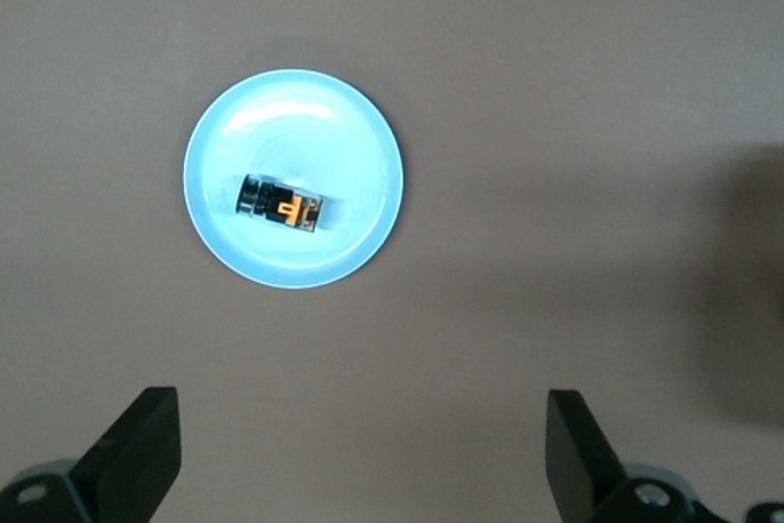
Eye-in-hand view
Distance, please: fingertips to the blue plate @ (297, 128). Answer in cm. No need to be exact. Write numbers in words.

Forty centimetres

